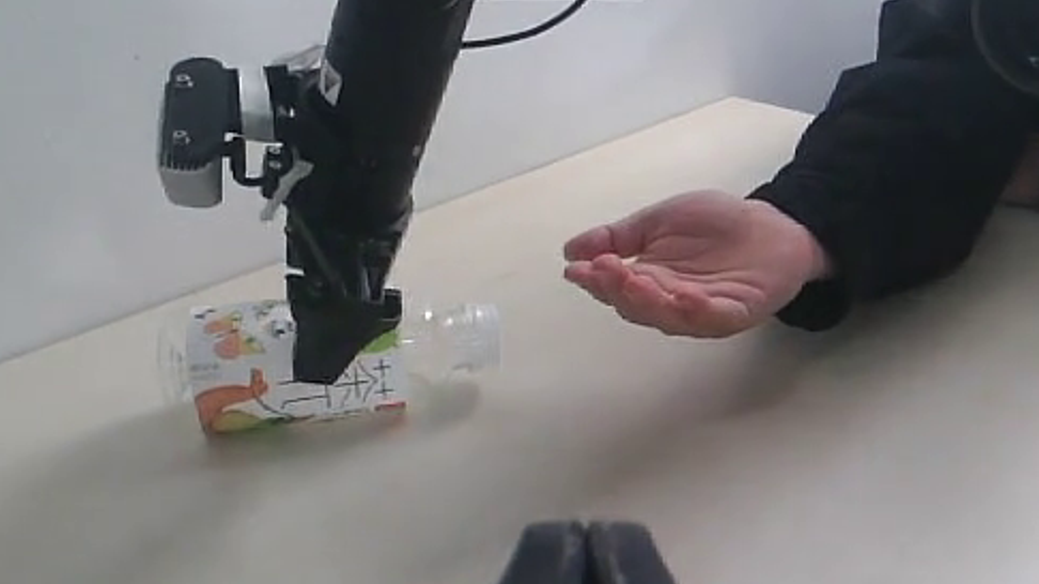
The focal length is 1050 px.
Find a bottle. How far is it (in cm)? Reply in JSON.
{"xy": [225, 358], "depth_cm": 54.9}
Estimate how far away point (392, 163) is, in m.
0.47
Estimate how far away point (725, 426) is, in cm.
58.0
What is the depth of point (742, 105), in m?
1.09
